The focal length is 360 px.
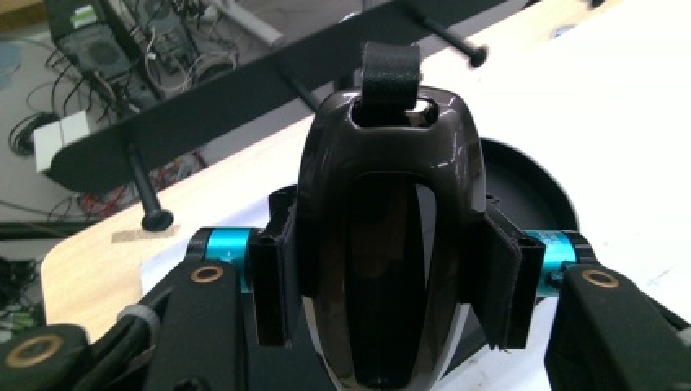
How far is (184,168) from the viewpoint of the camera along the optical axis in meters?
1.245

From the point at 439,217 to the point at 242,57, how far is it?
160.8 cm

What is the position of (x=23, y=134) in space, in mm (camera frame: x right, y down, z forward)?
(-1264, -240, 1378)

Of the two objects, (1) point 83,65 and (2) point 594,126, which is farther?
(1) point 83,65

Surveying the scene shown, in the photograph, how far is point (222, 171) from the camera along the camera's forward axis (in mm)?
377

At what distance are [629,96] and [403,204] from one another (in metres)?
0.410

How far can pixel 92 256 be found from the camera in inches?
13.36

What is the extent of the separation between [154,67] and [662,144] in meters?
1.562

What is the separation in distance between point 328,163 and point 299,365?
0.221 meters

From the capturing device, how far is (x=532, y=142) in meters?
0.341

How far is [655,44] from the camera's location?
0.397 m

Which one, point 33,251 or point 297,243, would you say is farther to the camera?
point 33,251

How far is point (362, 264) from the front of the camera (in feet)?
0.276

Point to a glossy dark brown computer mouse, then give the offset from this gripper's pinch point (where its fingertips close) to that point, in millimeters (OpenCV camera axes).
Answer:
(388,245), offset (0, 4, -31)

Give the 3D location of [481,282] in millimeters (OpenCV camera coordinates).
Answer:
(31, 20, 80)

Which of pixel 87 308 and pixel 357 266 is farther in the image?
pixel 87 308

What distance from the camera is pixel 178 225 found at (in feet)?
1.136

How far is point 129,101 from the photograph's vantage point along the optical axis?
130.0 cm
